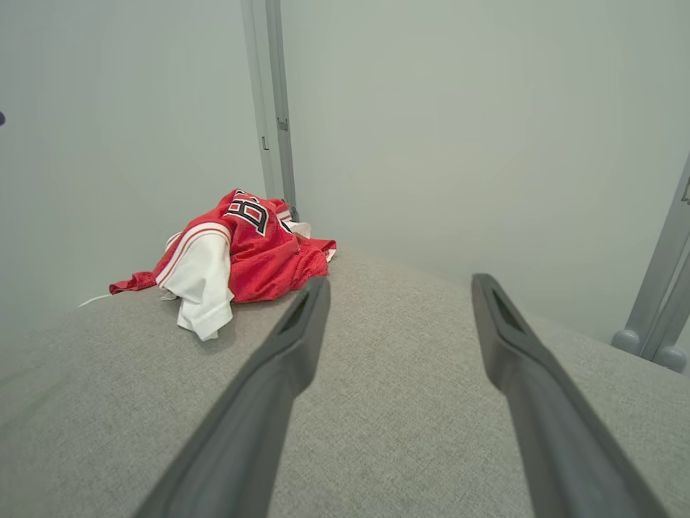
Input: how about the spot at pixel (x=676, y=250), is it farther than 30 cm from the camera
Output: yes
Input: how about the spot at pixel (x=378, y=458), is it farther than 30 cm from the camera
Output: no
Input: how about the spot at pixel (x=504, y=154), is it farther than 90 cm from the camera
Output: no
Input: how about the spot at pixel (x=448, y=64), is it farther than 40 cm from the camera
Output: yes
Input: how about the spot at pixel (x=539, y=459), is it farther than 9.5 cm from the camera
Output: no
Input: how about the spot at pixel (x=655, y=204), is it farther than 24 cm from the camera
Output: yes
